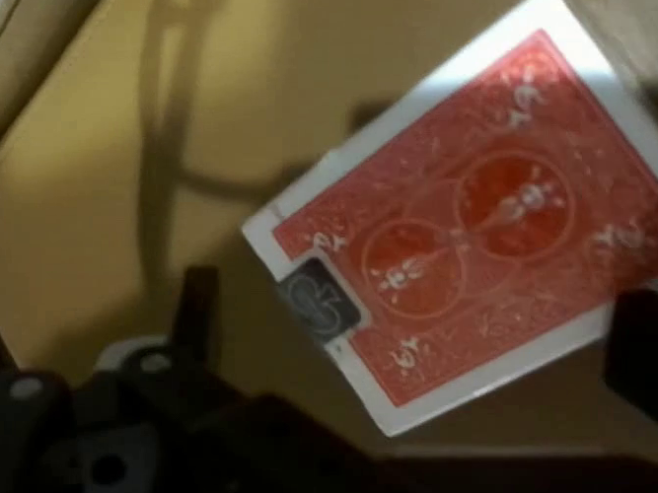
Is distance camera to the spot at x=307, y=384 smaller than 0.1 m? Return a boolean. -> False
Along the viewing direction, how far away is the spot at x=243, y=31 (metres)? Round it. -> 0.23 m.
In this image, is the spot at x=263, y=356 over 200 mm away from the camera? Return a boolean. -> True
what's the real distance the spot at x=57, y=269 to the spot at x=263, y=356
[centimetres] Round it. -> 13 cm.
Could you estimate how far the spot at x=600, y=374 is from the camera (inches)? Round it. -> 7 in.
